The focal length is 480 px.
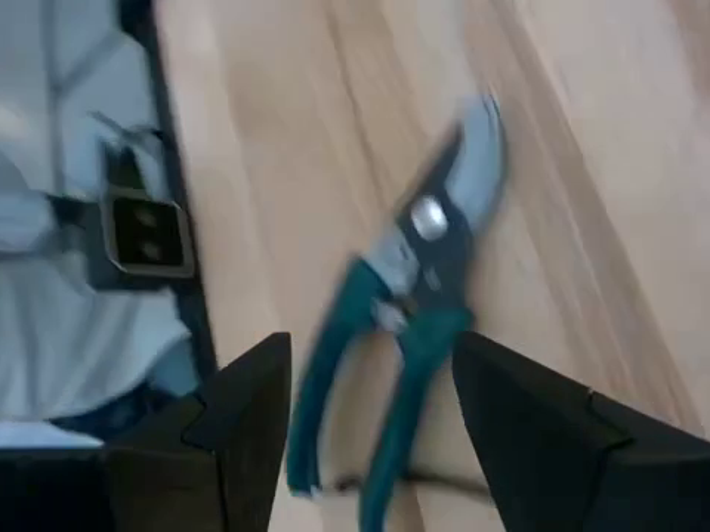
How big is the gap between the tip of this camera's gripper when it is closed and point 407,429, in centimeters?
7.1

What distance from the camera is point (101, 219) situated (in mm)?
218

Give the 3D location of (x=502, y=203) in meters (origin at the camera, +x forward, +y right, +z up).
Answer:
(0.172, 0.051, 0.022)

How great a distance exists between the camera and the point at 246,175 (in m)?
0.24

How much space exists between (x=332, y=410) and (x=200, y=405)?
0.14 metres

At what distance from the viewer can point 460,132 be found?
17.3 cm

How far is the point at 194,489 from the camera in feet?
0.16

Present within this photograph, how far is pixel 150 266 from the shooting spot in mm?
228

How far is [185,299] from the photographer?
0.833 feet

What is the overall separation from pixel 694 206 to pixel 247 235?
0.581 ft

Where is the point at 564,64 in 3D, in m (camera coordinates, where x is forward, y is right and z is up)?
(0.167, 0.071, 0.068)

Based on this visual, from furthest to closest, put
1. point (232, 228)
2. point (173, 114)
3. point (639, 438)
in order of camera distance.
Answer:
1. point (173, 114)
2. point (232, 228)
3. point (639, 438)

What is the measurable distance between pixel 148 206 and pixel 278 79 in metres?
0.09

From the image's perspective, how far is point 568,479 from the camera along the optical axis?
0.218 ft

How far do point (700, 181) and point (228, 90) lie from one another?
0.21 meters

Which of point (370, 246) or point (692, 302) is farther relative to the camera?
point (370, 246)

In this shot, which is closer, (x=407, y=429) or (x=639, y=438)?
(x=639, y=438)

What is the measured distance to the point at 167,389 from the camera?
25.6 cm

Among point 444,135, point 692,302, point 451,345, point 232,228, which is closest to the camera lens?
point 692,302

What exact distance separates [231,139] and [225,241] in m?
0.06

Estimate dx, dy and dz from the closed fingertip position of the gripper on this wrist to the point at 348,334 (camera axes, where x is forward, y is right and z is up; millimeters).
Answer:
(72, -7, -6)

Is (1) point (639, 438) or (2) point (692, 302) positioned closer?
(1) point (639, 438)

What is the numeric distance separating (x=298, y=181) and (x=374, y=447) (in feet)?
0.40

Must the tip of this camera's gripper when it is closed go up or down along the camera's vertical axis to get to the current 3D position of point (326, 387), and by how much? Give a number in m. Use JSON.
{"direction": "down", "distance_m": 0.028}

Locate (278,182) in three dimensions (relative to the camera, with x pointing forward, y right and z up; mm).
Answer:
(229, -37, 40)

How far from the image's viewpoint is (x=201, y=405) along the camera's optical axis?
0.223 ft

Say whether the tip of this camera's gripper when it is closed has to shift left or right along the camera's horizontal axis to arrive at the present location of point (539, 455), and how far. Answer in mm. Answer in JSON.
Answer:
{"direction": "right", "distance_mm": 24}
